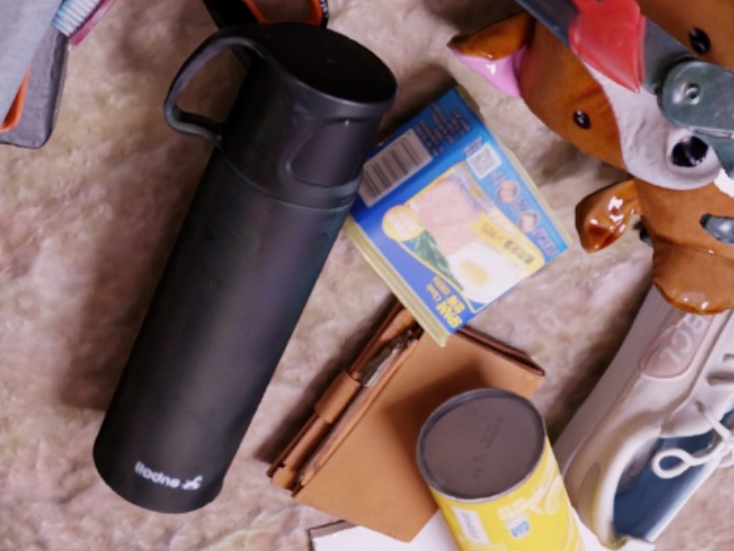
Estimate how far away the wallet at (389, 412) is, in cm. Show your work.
Edge pixels: (478, 331), (329, 515)
Real size parallel to the image plane ~ 13.1 cm
Size in the image = sqrt((478 - 329)**2 + (515 - 331)**2) = 237 px
Focal length ~ 1440 px
Distance = focal length * real size / size in the image = 1440 * 13.1 / 237 = 79.6 cm
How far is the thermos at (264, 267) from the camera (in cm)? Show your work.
Edge pixels: (311, 26), (119, 497)
Real size parallel to the image plane ~ 23.2 cm
Size in the image = sqrt((311 - 119)**2 + (497 - 26)**2) = 509 px
Distance = focal length * real size / size in the image = 1440 * 23.2 / 509 = 65.6 cm
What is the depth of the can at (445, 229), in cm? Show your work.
Edge pixels: (387, 138), (506, 294)
Real size parallel to the image plane ~ 9.4 cm
Size in the image = sqrt((506 - 387)**2 + (294 - 138)**2) = 196 px
Distance = focal length * real size / size in the image = 1440 * 9.4 / 196 = 69.1 cm
